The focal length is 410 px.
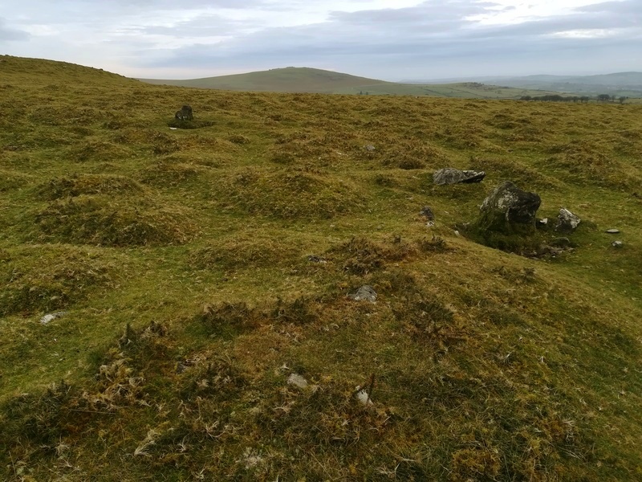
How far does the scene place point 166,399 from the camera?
728cm

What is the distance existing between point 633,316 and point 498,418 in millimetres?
7247

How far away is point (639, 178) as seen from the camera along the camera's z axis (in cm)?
2322

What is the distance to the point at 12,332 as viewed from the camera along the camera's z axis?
920 cm

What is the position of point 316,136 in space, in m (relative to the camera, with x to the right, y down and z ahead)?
(-0.34, -7.98, 31.25)

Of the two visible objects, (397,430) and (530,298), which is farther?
(530,298)

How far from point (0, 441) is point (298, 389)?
4719mm

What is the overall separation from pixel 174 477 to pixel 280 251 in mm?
8001

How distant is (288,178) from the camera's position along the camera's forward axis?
773 inches

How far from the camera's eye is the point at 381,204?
19.1 metres

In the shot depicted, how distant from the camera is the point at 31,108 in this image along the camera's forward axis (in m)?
33.7

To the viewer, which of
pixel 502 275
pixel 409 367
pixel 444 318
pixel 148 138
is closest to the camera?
pixel 409 367

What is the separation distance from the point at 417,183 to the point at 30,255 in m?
17.1

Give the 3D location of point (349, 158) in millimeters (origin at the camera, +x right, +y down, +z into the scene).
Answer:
(1860, -5372, 26797)

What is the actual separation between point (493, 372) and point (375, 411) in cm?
276

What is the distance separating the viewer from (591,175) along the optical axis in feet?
77.2

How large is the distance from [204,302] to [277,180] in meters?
10.2

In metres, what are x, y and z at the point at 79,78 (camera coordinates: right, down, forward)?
(-35.94, -24.22, 61.16)

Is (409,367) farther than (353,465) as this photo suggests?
Yes

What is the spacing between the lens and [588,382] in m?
8.61

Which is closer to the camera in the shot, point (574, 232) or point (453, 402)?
point (453, 402)

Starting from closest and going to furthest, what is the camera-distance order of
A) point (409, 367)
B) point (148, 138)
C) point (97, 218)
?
point (409, 367)
point (97, 218)
point (148, 138)

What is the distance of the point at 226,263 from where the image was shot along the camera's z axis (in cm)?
1284
